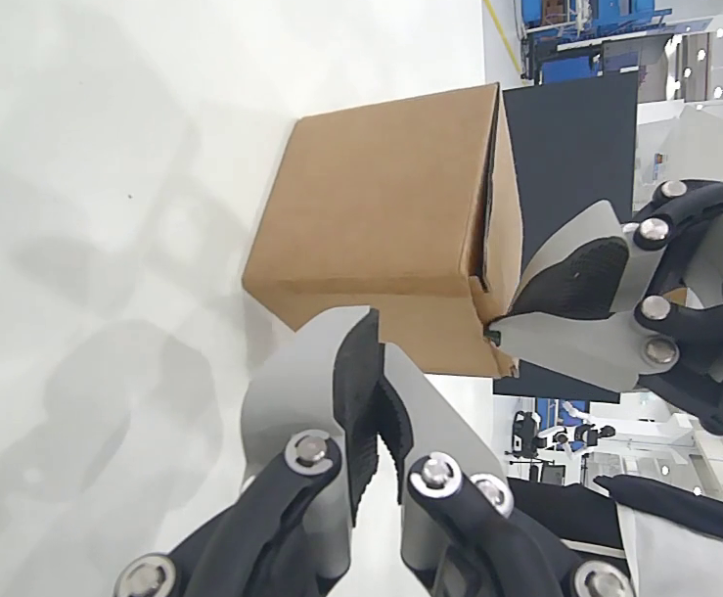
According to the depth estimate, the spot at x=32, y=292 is 10.7 centimetres from the camera.
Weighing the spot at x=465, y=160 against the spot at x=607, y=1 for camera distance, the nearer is the spot at x=465, y=160.
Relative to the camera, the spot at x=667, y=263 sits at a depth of 16.5 centimetres.
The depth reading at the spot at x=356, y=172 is 17.8 centimetres.
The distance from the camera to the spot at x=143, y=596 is 6.4 centimetres.
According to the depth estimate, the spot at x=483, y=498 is 7.8 centimetres from the camera.
